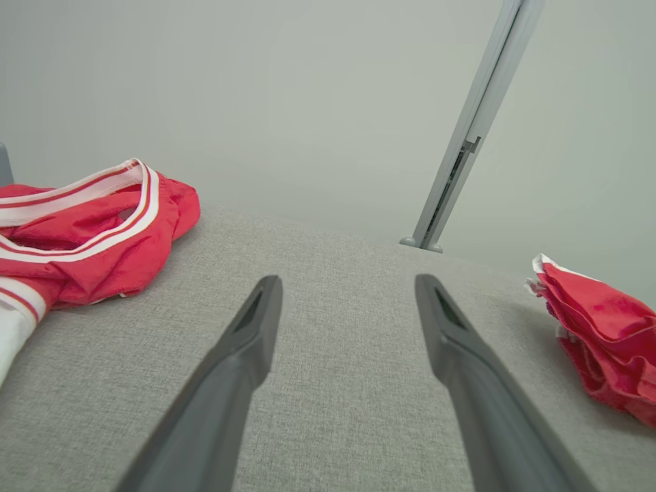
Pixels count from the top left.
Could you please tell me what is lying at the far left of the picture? It is a crumpled piece of red fabric with white trim, which looks like a garment.
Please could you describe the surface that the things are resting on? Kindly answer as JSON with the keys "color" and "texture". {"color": "grey", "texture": "woven, fabric-like"}
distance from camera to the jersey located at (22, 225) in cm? Its depth is about 26.1cm.
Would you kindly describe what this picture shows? Two gripper fingers reach over a grey fabric-like surface with crumpled red and white cloth on either side, in front of a pale wall and a slanted metal post.
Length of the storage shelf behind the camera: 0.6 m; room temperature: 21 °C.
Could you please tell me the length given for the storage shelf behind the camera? The storage shelf behind the camera is given as 0.6 m long.
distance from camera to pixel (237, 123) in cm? It's 72.8cm away.
